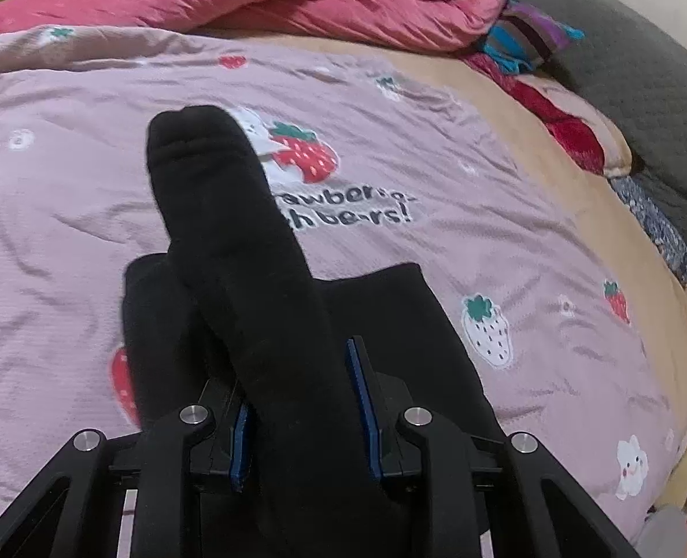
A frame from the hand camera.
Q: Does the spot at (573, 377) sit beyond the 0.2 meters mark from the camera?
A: Yes.
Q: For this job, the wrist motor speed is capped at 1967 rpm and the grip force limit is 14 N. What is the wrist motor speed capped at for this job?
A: The wrist motor speed is capped at 1967 rpm.
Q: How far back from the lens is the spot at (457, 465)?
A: 0.065 meters.
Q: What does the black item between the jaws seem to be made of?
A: Soft fabric
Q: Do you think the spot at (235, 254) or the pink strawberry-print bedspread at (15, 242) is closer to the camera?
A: The spot at (235, 254).
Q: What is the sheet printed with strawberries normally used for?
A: Covering a bed
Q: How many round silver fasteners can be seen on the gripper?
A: There are four round silver fasteners on the gripper.
